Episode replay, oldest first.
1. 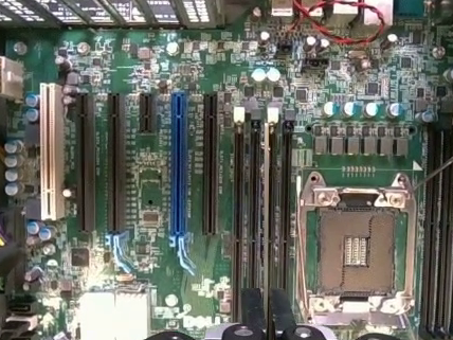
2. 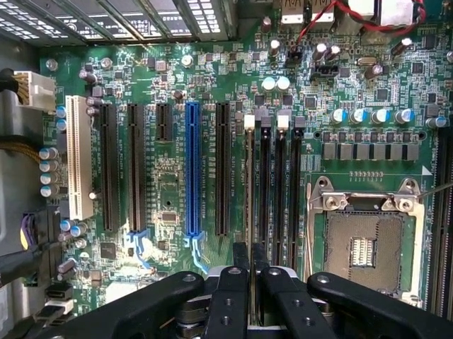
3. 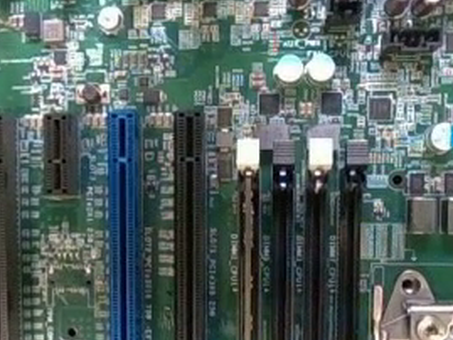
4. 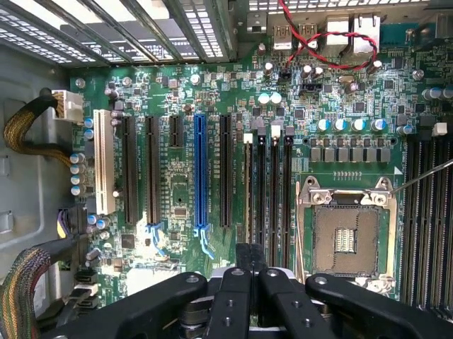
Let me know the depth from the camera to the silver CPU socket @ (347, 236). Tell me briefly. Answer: Approximately 22.0 cm.
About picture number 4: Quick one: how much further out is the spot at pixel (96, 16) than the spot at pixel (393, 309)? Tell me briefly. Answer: The spot at pixel (96, 16) is 6.6 cm farther back.
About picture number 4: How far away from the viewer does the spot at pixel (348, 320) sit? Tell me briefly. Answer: The spot at pixel (348, 320) sits about 9.2 cm away.
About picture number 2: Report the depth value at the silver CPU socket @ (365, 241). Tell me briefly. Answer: 18.7 cm or so.
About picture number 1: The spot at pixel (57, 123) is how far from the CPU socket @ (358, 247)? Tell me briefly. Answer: Best guess: 20.8 cm.
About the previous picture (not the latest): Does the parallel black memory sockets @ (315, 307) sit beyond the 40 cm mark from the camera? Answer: No.
